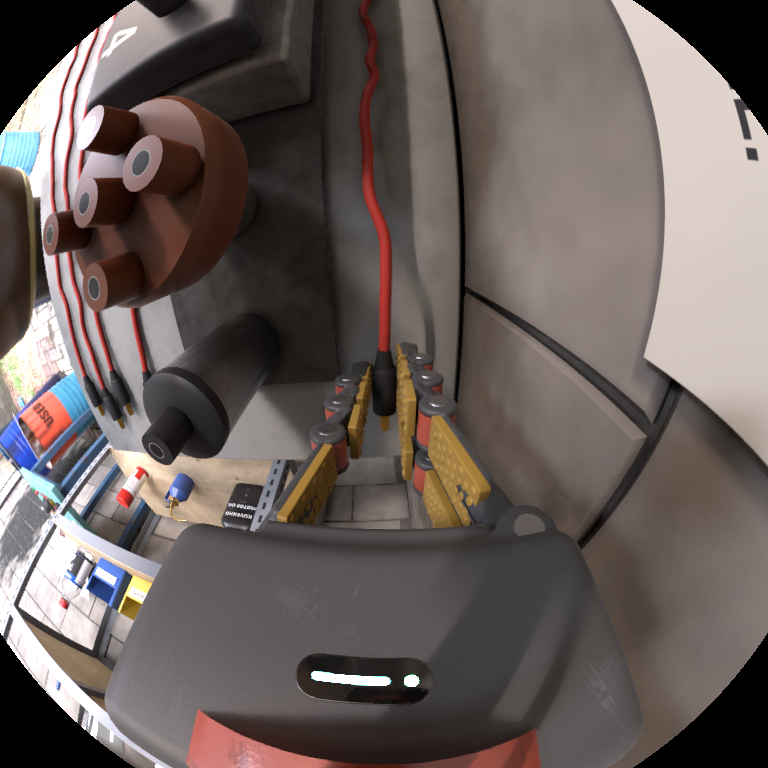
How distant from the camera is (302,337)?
0.212 meters

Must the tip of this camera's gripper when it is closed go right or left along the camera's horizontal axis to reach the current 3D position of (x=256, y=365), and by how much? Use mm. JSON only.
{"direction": "left", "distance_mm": 84}

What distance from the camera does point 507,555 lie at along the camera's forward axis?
41mm

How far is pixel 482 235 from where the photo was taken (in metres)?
0.157

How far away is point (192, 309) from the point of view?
193mm

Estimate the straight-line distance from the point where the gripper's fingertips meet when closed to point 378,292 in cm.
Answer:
8.1

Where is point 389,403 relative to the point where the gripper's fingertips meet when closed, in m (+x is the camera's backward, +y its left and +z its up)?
(-0.013, -0.004, -0.012)

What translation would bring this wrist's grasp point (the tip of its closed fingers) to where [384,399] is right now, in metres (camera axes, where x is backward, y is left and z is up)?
(-0.011, 0.000, -0.009)

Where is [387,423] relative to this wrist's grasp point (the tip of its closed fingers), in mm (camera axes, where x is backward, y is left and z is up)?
(-28, -2, -27)

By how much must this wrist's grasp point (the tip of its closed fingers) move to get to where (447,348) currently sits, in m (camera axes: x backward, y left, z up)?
(-0.061, -0.054, 0.032)

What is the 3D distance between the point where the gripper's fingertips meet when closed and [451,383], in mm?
100

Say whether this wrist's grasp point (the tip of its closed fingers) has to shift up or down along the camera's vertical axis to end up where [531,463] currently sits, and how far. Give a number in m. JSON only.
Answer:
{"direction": "down", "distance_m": 0.039}

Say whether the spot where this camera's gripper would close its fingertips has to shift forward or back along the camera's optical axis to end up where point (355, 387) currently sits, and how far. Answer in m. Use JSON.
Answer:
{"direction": "back", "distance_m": 0.023}

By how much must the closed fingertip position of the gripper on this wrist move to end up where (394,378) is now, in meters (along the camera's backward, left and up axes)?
(-0.007, -0.007, 0.005)

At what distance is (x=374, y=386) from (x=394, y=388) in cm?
1.3

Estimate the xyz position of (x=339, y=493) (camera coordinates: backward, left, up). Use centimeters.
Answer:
(-113.2, 19.5, -47.9)

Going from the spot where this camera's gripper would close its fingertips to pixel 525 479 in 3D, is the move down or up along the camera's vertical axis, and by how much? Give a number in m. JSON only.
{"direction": "down", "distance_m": 0.050}

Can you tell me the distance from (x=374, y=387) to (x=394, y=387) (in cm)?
1.3

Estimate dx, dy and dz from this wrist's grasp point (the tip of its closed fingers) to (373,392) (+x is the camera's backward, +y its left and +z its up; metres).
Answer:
(-0.013, 0.007, -0.004)

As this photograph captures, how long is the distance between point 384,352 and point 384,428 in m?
0.060
